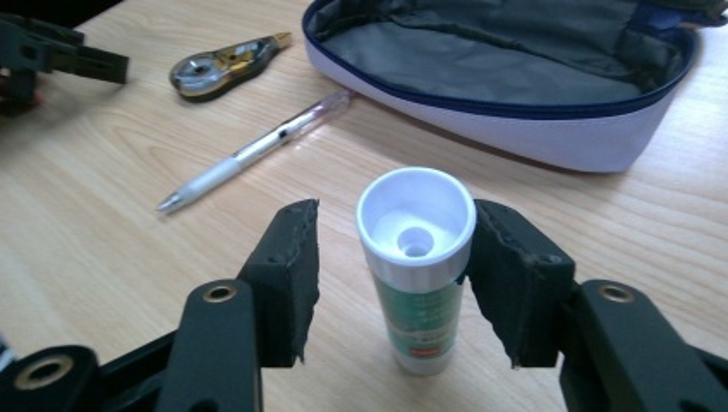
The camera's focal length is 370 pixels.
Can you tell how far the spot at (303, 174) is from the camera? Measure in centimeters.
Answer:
22.3 cm
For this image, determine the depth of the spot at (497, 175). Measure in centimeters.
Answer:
20.0 cm
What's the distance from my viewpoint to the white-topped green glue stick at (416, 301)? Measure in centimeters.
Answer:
9.3 cm
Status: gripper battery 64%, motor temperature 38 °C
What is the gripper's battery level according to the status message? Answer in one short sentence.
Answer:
The gripper's battery level is 64%.
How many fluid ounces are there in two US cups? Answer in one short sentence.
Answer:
There are 16 US fluid ounces in two US cups.
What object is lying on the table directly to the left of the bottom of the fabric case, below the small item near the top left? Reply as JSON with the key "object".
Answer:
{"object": "pen"}
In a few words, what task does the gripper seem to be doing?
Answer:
Grasping an upright tube
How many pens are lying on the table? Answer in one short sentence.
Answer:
There is one pen on the table.
